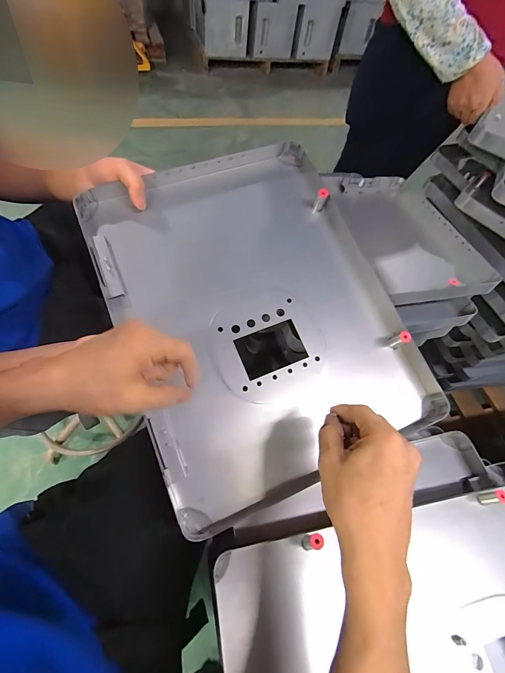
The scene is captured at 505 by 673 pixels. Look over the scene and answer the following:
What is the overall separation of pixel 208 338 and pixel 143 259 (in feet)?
0.52

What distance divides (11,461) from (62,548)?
69.8 cm

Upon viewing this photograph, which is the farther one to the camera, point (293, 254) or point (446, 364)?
point (446, 364)

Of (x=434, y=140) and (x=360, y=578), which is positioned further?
(x=434, y=140)

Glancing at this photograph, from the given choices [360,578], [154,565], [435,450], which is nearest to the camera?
[360,578]

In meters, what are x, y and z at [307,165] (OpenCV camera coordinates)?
(0.090, -0.280, 0.530)

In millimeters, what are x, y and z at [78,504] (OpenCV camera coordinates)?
(-223, 215, 414)

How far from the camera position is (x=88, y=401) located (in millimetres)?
263

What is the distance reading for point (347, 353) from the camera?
0.44 metres

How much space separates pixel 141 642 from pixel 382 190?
36.42 inches

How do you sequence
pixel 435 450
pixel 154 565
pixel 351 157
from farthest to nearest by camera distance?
pixel 351 157 → pixel 435 450 → pixel 154 565

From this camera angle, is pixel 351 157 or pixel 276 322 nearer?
pixel 276 322

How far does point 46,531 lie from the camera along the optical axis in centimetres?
39.4

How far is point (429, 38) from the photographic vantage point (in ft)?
1.99

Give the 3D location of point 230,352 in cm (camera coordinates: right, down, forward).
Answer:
(-2.9, 2.0, 42.3)

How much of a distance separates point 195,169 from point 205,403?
13.51 inches

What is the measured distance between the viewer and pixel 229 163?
1.631 ft

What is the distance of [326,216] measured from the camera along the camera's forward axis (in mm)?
528

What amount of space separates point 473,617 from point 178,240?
581 millimetres

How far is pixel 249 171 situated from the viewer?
20.19 inches

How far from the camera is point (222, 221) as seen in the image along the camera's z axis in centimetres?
48.5

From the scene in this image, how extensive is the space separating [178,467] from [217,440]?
0.05 metres

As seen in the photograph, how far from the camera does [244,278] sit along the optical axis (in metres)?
0.47
